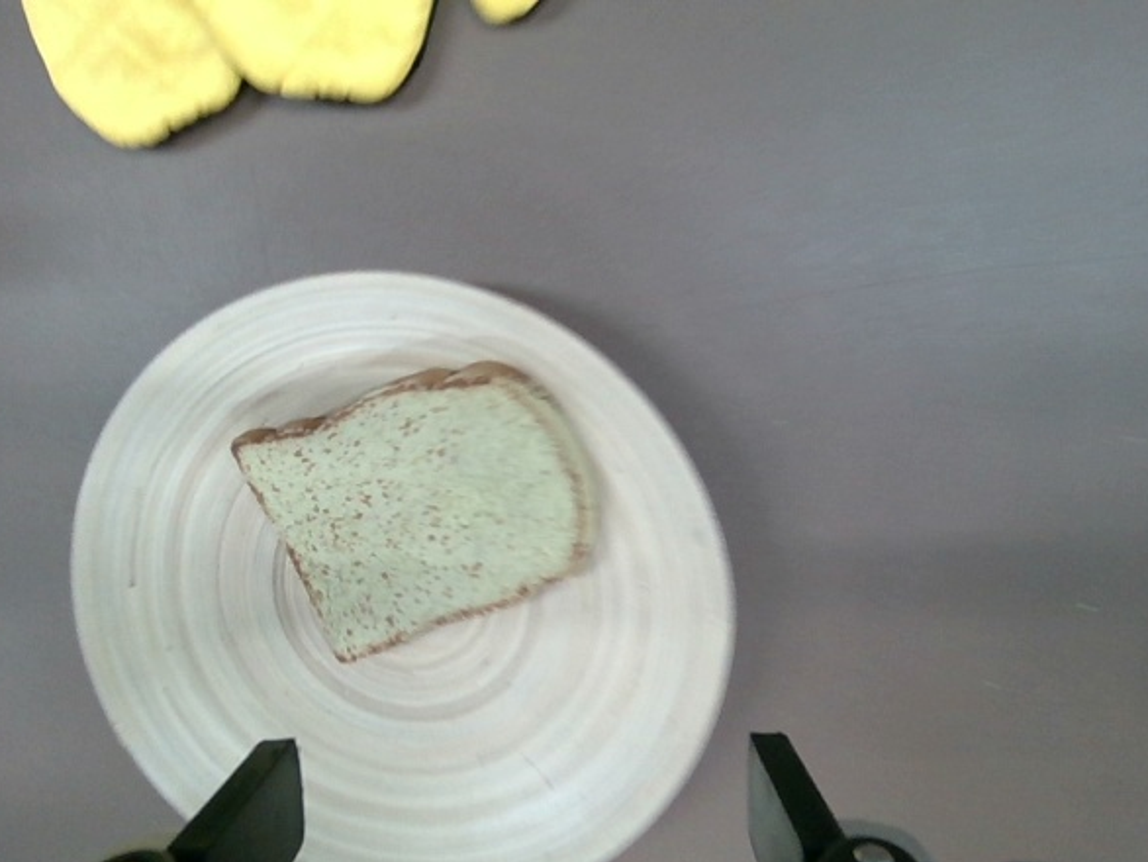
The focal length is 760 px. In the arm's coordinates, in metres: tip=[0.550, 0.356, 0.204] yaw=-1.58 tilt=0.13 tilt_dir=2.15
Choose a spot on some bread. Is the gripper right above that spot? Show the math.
Bread: pixel (433, 500)
Going straight down, the gripper lands at: (589, 537)
Error right in the image ≈ -0.066 m
Error up in the image ≈ 0.017 m
Image right, in the arm's axes = (cos(yaw), sin(yaw)) = (cos(-1.58), sin(-1.58)) = (-0.009, -1.000)
Image up, in the arm's axes = (-sin(yaw), cos(yaw)) = (1.000, -0.009)
Move = error right · image right + error up · image up = -0.066 · (-0.009, -1.000) + 0.017 · (1.000, -0.009) = (0.018, 0.066) m
Target = tip + move = (0.550, 0.356) + (0.018, 0.066) = (0.568, 0.422) m
Distance to move = √(0.018² + 0.066²) = 0.068 m
Lined up (within 0.02 m)? 0.068 ≥ 0.02, so no
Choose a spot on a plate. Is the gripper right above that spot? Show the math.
Plate: pixel (494, 755)
Going straight down, the gripper lands at: (589, 537)
Error right in the image ≈ -0.049 m
Error up in the image ≈ -0.116 m
Image right, in the arm's axes = (cos(yaw), sin(yaw)) = (cos(-1.58), sin(-1.58)) = (-0.009, -1.000)
Image up, in the arm's axes = (-sin(yaw), cos(yaw)) = (1.000, -0.009)
Move = error right · image right + error up · image up = -0.049 · (-0.009, -1.000) + (-0.116) · (1.000, -0.009) = (-0.116, 0.050) m
Target = tip + move = (0.550, 0.356) + (-0.116, 0.050) = (0.434, 0.406) m
Distance to move = √((-0.116)² + 0.050²) = 0.126 m
Lined up (within 0.02 m)? 0.126 ≥ 0.02, so no
